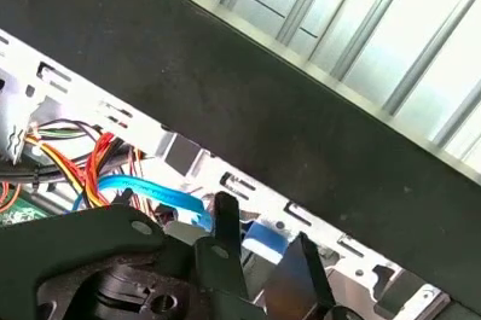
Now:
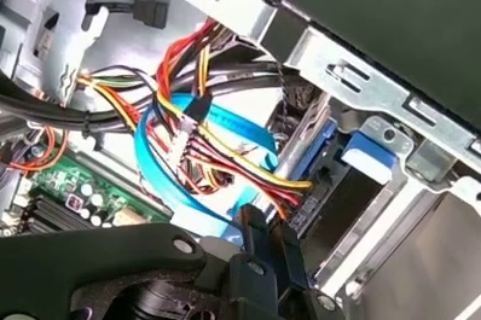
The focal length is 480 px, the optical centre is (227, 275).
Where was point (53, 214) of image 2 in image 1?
hidden
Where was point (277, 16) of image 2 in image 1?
[177, 139]
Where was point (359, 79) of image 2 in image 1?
[247, 190]
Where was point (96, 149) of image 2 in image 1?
[49, 190]
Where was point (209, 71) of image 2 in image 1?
hidden
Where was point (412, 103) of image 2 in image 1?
[291, 207]
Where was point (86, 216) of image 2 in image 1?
hidden
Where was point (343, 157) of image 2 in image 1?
[244, 243]
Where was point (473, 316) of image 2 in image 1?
out of view
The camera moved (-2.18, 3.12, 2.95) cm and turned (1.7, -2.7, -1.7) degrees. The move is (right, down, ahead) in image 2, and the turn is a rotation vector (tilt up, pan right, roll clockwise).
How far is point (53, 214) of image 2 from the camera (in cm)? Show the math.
Same point in image 1: hidden, so can't triangulate
Depth by eye ≈ 34.2 cm
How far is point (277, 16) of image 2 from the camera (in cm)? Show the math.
Same point in image 1: (177, 139)
Lens distortion: small
Without the rotation = (177, 139) rotated by (-1.7, 2.7, 1.7) degrees = (204, 154)
Shift in y = 154 − 16 = 138 px
Pixels from centre = 154 − 275 = -121 px
Depth = (focal length × move down − pixels from centre × move ahead) / shift = (480 × 3.12 − (-121) × 2.95) / 138 = (1497.6 − (-356.95)) / 138 = 1854.55 / 138 = 13.4 cm
